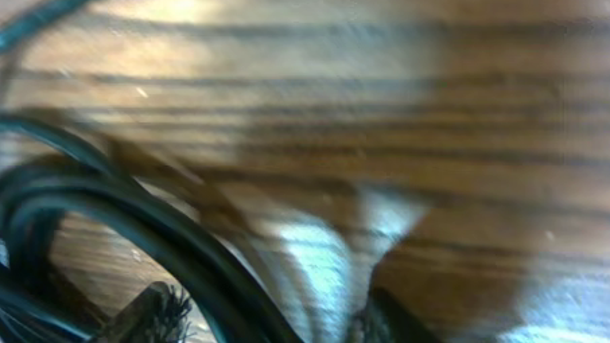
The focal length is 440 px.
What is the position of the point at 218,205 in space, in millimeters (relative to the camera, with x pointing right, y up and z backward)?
(-20, -8, -101)

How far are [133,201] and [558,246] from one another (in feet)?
0.293

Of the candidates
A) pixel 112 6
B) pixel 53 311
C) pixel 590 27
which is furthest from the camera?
pixel 53 311

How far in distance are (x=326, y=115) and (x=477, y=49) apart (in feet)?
0.093

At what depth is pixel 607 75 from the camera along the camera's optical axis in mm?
68

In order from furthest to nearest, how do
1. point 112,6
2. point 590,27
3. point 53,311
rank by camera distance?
point 53,311, point 112,6, point 590,27

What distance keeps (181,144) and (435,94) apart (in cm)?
5.5

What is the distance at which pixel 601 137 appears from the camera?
7.2cm

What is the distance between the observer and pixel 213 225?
0.104 m

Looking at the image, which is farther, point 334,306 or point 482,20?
point 334,306

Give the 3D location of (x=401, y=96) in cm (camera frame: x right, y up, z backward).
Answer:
(1.7, 1.4, -7.8)

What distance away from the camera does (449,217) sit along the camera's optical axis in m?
0.086

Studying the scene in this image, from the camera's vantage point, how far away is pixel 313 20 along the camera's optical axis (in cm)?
7.7

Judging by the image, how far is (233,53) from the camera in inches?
3.30

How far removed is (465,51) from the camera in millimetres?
72

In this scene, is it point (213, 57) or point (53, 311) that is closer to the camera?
point (213, 57)

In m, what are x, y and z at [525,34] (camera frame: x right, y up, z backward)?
(0.034, 0.021, -0.069)

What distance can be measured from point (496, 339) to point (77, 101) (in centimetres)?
10.8

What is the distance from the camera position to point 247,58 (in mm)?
84

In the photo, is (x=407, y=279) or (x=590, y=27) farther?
(x=407, y=279)

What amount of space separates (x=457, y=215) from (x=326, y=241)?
2.8 cm

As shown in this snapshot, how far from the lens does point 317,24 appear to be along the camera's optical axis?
0.253 ft

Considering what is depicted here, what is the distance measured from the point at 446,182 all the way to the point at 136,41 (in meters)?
0.069
